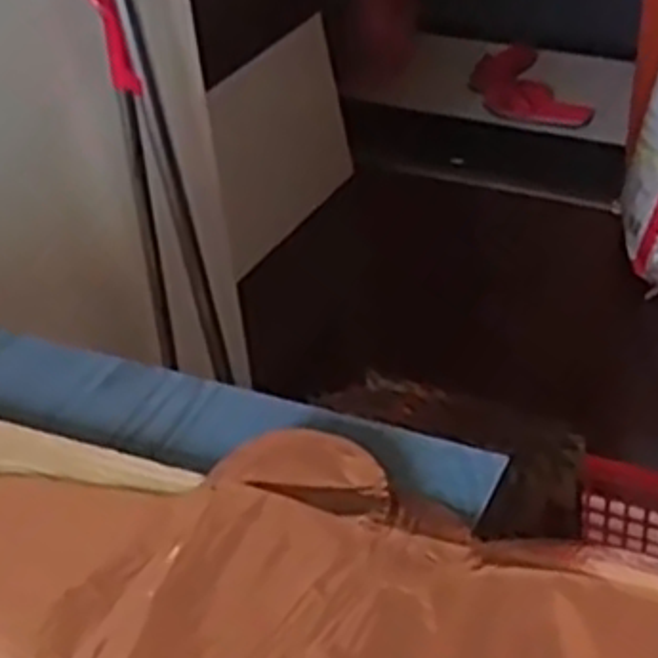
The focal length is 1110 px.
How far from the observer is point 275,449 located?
603 mm

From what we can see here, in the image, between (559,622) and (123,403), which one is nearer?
(559,622)

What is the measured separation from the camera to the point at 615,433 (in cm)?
232.6

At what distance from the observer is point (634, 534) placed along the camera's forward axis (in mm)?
965

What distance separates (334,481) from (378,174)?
1.96 m

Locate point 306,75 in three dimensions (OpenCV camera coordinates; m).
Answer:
(-0.043, -0.514, 2.326)

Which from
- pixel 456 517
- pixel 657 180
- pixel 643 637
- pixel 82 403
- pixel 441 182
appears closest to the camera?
pixel 643 637

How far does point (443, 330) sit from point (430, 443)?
1922mm

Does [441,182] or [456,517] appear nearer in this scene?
[456,517]

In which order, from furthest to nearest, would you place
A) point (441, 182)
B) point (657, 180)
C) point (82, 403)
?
point (441, 182) > point (657, 180) > point (82, 403)

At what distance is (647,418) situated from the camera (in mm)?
2305

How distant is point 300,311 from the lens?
1658mm

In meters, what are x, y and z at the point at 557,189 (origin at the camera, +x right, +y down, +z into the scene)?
(0.515, -0.309, 2.493)

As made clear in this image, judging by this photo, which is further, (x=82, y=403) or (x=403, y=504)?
(x=82, y=403)

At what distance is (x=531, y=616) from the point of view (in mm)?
502

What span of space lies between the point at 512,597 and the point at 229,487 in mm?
158

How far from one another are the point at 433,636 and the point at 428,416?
1.588 feet

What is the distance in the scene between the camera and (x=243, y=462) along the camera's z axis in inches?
23.31

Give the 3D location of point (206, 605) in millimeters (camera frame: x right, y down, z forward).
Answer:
(-57, 129, 512)

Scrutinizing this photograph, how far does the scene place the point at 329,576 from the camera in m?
0.52

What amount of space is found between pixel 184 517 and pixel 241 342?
1.04 m

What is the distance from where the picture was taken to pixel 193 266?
1.33m

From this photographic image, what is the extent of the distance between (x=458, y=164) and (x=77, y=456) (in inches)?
78.00
